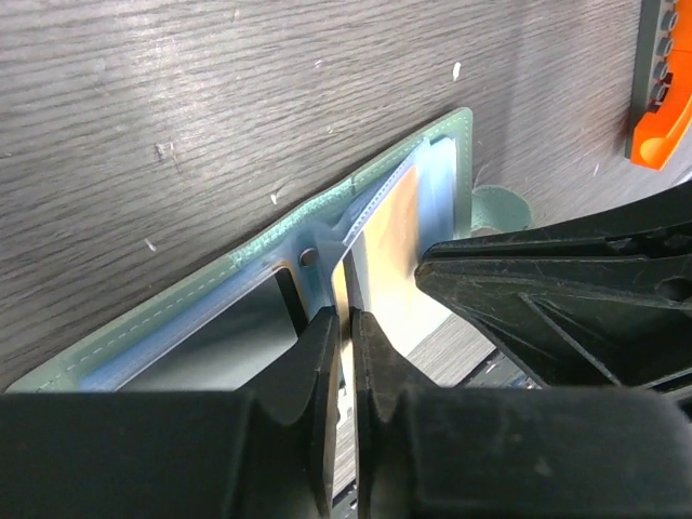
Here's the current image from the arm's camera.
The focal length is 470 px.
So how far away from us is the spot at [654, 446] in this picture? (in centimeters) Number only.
3.1
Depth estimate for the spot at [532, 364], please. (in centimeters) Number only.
17.5
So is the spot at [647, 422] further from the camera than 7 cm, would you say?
No.
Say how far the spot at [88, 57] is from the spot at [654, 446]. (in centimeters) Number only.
10.0
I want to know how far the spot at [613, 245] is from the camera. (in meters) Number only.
0.154
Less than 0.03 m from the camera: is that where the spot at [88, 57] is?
No.
